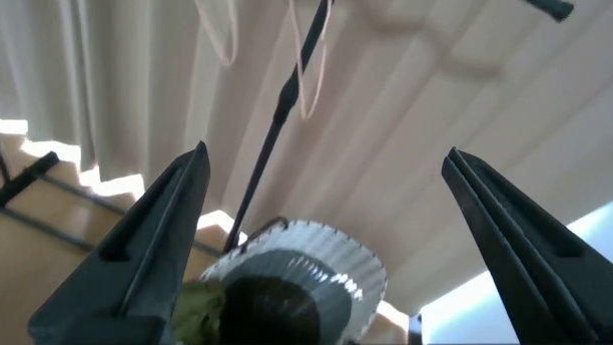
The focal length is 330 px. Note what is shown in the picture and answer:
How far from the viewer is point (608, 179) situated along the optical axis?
2.573ft

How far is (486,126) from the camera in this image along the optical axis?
808 millimetres

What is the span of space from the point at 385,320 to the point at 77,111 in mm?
1307

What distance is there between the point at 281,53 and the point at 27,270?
937 mm

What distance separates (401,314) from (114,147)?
121.6cm

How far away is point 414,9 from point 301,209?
2.349 ft

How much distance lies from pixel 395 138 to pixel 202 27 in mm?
544

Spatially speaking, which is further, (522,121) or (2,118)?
(2,118)

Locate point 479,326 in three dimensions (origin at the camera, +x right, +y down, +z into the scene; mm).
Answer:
(510, 453, 960)

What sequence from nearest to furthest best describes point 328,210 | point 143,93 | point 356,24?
point 356,24 → point 143,93 → point 328,210

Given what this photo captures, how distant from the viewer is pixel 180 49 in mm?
778

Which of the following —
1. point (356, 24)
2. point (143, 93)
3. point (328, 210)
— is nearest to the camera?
point (356, 24)

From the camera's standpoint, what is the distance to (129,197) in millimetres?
1165

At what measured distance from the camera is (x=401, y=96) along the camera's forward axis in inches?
30.87

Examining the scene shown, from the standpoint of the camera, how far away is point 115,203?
112.9 centimetres

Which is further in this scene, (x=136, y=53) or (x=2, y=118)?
(x=2, y=118)

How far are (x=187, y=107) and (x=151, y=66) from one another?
0.447ft

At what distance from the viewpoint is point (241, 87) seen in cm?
84.1

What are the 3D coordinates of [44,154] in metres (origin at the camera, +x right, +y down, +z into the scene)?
(-0.918, -0.061, 1.137)

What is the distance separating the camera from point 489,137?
2.708 feet

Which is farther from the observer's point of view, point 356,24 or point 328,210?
point 328,210

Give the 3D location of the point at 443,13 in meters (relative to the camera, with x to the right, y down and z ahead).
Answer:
(0.267, -0.310, 0.636)

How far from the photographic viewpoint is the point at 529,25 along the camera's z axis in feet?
2.068
